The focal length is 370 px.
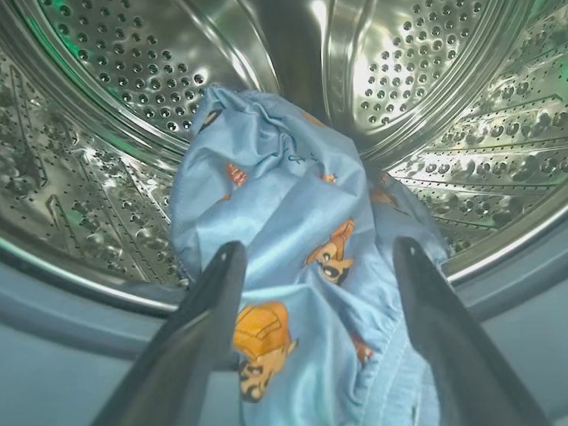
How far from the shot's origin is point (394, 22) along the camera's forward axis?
1.210ft

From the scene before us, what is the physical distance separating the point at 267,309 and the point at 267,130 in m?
0.10

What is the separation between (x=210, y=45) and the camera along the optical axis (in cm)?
38.4

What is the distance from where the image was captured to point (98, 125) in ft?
1.31

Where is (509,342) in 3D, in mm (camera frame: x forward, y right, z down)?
(159, 99, 58)

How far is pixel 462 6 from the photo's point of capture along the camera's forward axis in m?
0.36

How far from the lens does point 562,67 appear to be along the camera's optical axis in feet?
0.96

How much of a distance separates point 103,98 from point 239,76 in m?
0.14

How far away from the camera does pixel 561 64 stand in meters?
0.29

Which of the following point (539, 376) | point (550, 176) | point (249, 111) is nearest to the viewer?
point (539, 376)

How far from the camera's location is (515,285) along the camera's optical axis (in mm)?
172

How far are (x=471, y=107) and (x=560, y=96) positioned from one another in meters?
0.11

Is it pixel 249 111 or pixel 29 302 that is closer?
pixel 29 302

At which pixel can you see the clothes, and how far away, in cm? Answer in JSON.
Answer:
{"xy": [293, 220], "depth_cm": 16.3}

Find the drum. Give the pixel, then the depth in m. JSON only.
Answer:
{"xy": [490, 32], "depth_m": 0.362}

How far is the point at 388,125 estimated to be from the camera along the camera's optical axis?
44.1 centimetres

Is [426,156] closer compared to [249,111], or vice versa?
[249,111]

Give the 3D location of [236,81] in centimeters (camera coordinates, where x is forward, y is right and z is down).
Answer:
(40.2, -5.0, -14.2)

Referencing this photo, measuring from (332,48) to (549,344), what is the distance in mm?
326
